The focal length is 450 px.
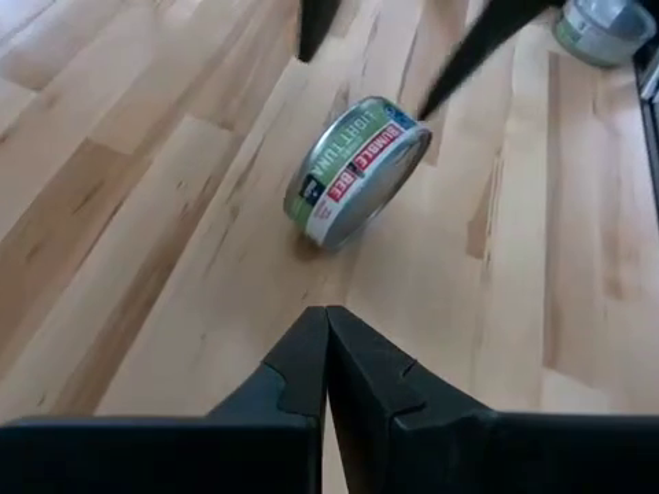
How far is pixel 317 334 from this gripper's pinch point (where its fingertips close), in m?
0.024

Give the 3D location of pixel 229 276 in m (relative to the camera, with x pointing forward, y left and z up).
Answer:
(0.246, 0.056, -0.017)

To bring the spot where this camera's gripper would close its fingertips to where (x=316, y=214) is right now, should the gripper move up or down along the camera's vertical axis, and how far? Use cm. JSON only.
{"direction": "up", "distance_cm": 3.6}

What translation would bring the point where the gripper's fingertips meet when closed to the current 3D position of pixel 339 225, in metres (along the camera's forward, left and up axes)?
(0.123, -0.005, 0.031)

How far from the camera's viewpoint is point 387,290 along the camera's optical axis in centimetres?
27.1

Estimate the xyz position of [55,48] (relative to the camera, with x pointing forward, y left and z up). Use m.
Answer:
(0.291, 0.190, 0.138)

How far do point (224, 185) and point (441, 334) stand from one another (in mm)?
158

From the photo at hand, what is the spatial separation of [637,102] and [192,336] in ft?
1.568

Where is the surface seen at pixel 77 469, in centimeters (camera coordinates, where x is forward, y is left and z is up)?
(3.4, 2.0, -1.8)

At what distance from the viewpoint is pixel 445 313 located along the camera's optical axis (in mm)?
274

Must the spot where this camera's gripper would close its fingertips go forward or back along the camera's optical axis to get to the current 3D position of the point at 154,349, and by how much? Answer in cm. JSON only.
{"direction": "forward", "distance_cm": 10.5}

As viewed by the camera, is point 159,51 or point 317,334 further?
point 159,51

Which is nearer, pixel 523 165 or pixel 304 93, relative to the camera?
pixel 304 93

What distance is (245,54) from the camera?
0.340 metres

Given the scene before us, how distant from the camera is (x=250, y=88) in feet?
1.060

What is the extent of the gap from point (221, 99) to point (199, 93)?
16mm

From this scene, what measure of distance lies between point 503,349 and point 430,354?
1.90 inches

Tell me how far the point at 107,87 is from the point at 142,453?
1.028 feet

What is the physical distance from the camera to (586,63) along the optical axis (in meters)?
0.471

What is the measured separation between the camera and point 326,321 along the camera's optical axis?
9.4cm

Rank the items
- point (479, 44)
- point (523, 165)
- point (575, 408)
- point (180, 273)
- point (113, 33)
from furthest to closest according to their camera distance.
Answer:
point (523, 165), point (113, 33), point (575, 408), point (180, 273), point (479, 44)

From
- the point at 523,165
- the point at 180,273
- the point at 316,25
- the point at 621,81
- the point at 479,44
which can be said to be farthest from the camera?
the point at 621,81

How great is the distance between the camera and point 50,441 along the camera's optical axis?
33 mm

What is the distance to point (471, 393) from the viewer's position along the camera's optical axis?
9.96 inches

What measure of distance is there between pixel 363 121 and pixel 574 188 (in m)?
0.232

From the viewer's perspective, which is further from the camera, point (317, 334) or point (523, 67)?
point (523, 67)

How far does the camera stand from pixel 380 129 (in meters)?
0.214
